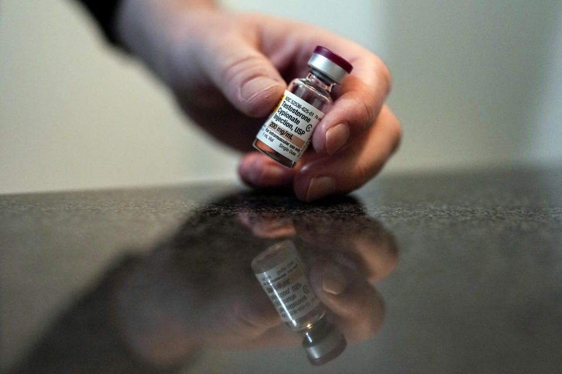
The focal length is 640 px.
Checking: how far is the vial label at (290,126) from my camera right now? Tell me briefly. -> Measured from the camera, the vial label at (290,126) is 21.6cm away.
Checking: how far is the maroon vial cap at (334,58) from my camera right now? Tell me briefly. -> Measured from the camera, the maroon vial cap at (334,58) is 21.0cm away.
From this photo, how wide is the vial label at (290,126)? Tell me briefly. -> The vial label at (290,126) measures 1.9cm across.
